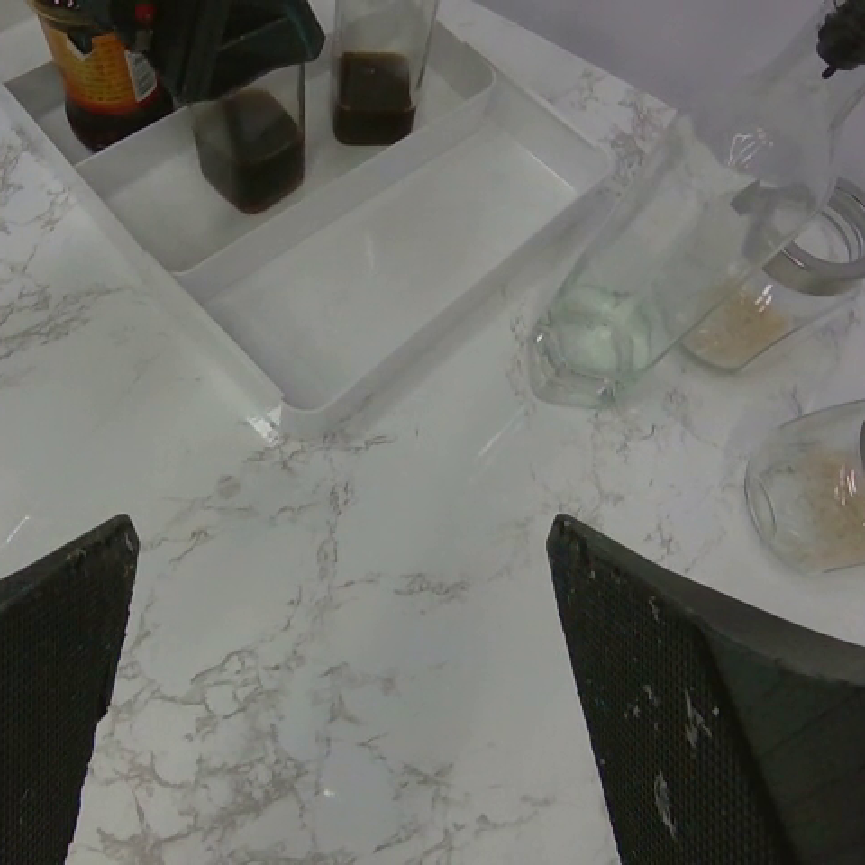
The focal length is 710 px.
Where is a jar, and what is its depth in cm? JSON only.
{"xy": [833, 485], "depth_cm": 33.8}
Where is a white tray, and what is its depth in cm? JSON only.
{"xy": [337, 283], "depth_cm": 43.6}
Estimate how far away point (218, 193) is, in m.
0.450
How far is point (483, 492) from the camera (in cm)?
39.9
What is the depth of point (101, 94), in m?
0.400
